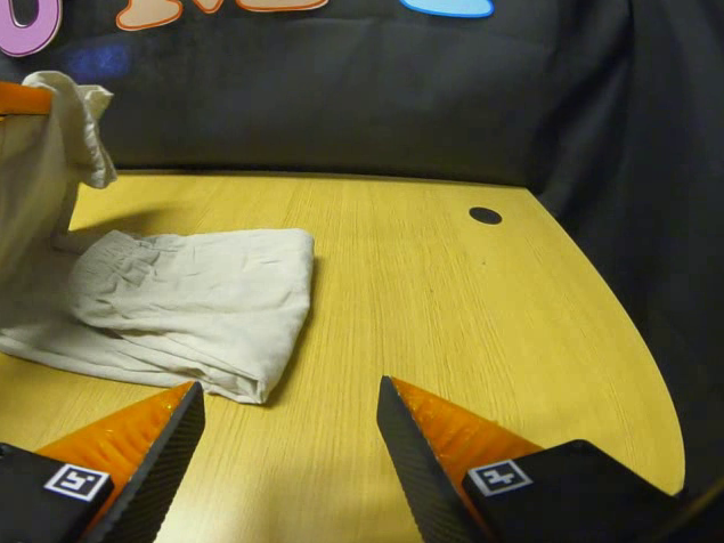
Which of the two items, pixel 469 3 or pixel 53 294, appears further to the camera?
pixel 469 3

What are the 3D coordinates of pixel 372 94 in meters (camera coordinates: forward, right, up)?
(0.556, 0.030, 0.334)

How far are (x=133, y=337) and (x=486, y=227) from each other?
0.490 m

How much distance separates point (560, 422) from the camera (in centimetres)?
26.6

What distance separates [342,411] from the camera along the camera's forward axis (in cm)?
27.5

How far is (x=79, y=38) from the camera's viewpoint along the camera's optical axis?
37.2 centimetres

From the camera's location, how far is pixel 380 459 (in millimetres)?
241

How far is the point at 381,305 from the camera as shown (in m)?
0.383

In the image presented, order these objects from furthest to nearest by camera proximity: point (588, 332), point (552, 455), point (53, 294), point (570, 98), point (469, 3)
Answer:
point (570, 98)
point (469, 3)
point (588, 332)
point (53, 294)
point (552, 455)

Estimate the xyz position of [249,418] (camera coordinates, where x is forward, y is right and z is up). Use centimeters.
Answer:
(25.9, -8.2, -13.3)

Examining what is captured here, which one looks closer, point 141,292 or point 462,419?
point 462,419

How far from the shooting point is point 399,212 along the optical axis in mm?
555

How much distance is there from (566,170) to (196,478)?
32.84 inches

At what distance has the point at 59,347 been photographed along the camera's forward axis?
25.9cm

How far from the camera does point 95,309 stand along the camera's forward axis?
0.272 meters

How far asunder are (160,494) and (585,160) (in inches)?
34.41

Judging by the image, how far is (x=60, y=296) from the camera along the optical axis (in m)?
0.288

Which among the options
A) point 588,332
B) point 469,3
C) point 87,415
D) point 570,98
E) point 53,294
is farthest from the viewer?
point 570,98

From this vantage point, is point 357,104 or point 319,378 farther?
point 357,104

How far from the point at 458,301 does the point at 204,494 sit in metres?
0.319

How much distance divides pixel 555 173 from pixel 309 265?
1.983ft

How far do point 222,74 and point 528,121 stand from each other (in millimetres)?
569

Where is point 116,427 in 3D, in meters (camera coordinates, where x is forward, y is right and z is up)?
(0.094, -0.078, -0.063)
